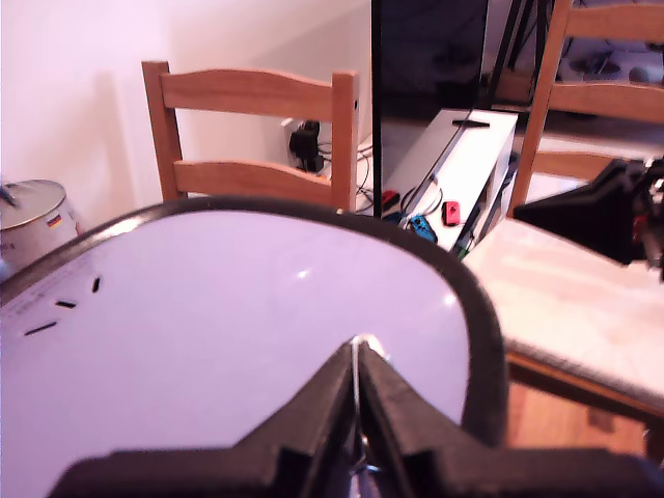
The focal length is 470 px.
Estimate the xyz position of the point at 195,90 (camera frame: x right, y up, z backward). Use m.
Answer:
(-0.176, 0.196, -0.591)

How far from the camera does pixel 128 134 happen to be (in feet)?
2.252

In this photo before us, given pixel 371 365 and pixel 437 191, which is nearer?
pixel 371 365

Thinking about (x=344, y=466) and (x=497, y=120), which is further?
(x=497, y=120)

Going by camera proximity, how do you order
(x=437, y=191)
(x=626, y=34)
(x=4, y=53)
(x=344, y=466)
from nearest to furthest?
(x=344, y=466)
(x=4, y=53)
(x=626, y=34)
(x=437, y=191)

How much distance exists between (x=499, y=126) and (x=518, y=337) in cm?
98.2

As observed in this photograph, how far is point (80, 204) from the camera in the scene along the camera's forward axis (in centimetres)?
64.5

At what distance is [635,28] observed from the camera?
771mm

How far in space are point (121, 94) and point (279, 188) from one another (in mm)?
269

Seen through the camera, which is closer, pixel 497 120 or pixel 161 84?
pixel 161 84

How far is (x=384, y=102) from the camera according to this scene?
0.777 m

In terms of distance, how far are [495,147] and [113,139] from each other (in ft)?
3.450

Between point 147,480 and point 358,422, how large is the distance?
0.073 metres

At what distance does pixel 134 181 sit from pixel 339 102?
1.201ft

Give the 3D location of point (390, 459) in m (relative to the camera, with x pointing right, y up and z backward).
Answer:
(0.010, -0.038, -0.083)

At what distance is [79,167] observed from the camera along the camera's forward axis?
633mm

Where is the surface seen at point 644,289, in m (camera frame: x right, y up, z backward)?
(0.522, -0.073, -0.798)

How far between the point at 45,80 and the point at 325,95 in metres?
0.340

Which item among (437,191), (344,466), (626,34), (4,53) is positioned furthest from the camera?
(437,191)

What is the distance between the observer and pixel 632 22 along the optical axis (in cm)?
77.3

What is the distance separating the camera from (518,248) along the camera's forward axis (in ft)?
2.999

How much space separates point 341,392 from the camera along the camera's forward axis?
0.333ft

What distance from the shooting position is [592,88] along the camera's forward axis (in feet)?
2.843
